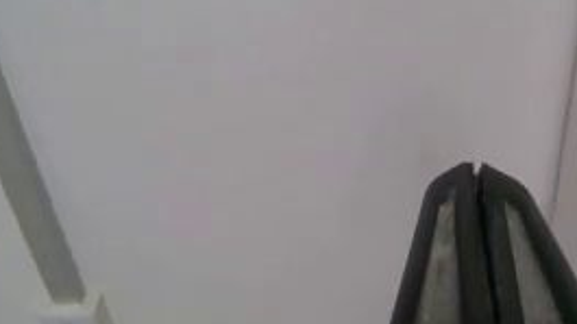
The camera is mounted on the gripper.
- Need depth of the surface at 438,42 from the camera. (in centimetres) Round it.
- 61 cm
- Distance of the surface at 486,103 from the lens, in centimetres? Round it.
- 64 cm
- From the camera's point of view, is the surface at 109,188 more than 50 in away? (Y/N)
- N
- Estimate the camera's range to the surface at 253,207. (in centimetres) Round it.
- 73 cm
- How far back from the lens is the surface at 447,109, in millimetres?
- 647 mm
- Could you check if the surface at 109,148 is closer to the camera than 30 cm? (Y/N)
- N
